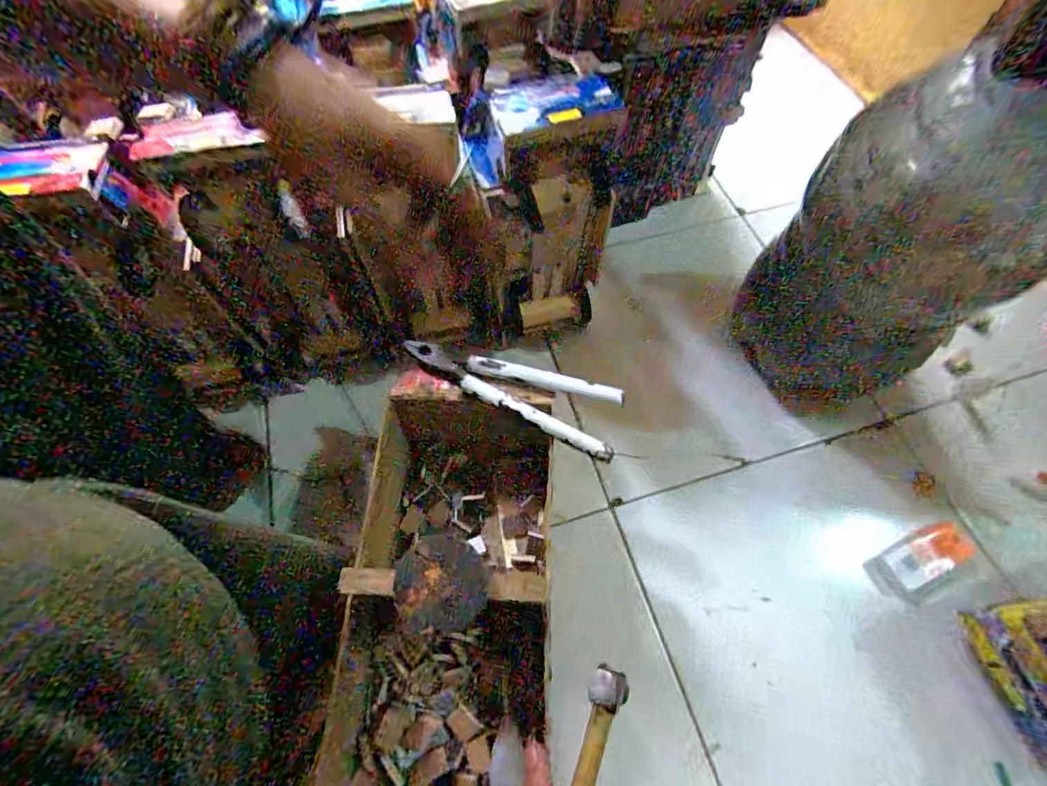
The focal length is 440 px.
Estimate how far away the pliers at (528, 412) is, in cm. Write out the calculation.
Edges: (403, 341), (613, 457)
Physical span across the line of sight ≈ 22.4 cm
Apparent span = √((613 − 403)² + (457 − 341)²) = 240 px
Distance = focal length × physical span ÷ apparent span = 440 × 22.4 ÷ 240 = 41.1 cm
